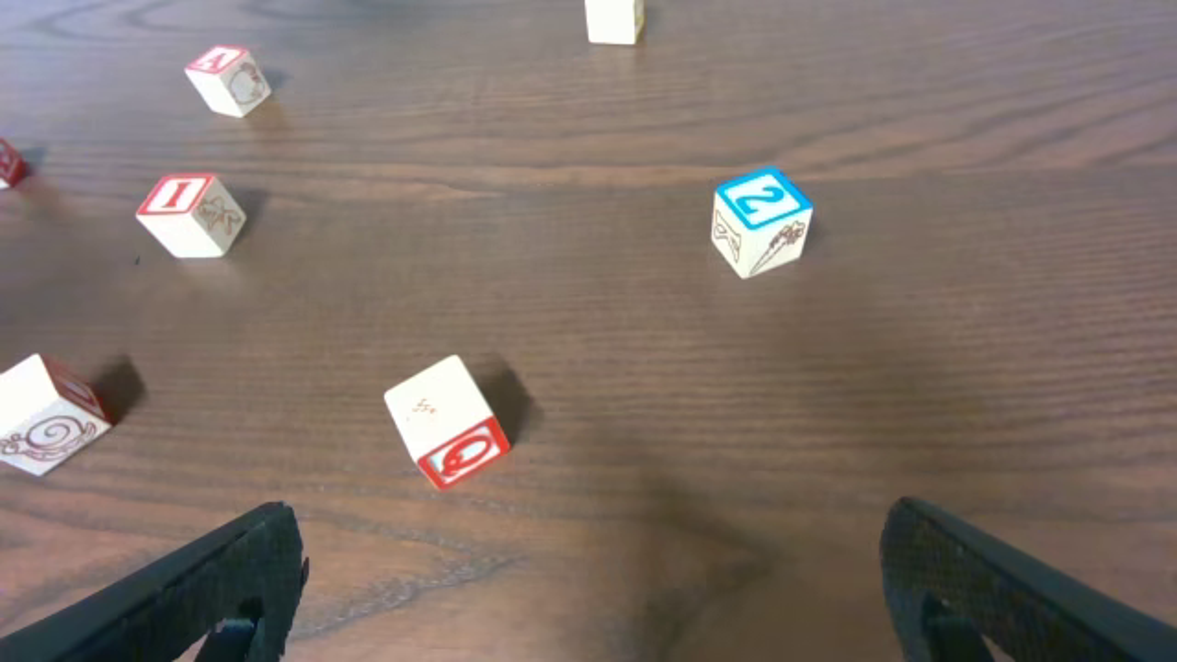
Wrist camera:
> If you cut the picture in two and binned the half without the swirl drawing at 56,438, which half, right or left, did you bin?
right
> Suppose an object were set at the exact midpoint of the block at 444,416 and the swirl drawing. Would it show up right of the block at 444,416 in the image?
no
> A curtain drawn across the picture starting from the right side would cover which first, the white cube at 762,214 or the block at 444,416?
the white cube
